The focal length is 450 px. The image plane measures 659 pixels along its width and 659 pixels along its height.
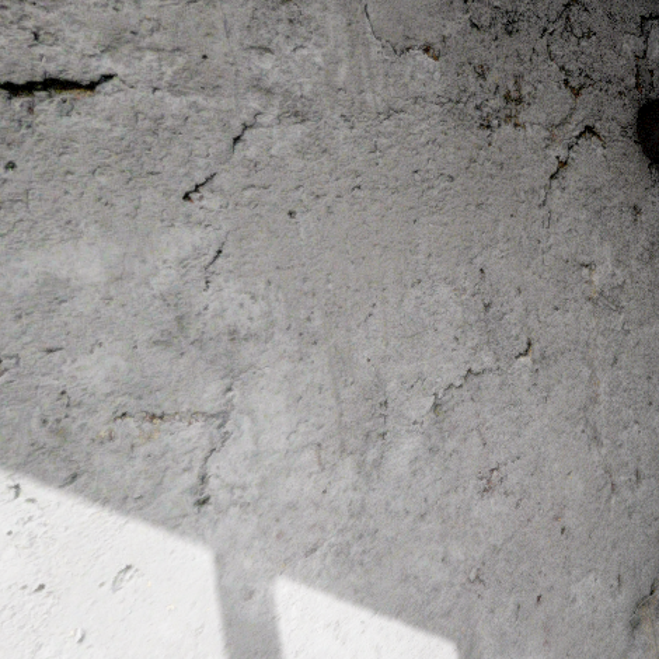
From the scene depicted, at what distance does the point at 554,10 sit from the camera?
11.1ft

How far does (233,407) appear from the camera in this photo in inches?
91.0

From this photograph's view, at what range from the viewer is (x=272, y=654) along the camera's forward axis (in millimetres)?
2430

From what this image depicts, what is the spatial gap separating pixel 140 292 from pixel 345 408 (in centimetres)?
125

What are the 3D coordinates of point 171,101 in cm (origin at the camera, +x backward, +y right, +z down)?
(-215, -77, -112)

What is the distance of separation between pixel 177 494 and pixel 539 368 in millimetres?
2581

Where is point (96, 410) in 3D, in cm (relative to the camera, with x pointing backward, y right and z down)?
(-204, -103, 35)

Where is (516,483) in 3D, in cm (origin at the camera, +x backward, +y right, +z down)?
(-321, 133, 107)

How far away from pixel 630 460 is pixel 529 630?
1.62 m

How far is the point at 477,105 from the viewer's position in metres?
3.03

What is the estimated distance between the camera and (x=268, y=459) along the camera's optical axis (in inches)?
94.5

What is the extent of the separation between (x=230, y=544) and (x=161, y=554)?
32 centimetres

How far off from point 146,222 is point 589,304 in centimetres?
333

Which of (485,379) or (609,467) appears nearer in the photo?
(485,379)

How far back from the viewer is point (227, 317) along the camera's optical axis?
7.52 ft

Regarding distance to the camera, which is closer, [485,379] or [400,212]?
[400,212]

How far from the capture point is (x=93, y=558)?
2.06 m

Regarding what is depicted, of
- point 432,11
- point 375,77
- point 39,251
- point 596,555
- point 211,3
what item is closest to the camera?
point 39,251

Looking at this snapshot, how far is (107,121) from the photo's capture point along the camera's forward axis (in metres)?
2.03

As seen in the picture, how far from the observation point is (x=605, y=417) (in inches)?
144

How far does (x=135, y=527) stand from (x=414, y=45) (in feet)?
10.4

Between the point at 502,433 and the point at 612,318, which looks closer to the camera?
the point at 502,433

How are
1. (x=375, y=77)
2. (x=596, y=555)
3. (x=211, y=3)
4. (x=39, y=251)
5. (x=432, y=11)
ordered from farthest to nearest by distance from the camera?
(x=596, y=555) > (x=432, y=11) > (x=375, y=77) > (x=211, y=3) > (x=39, y=251)
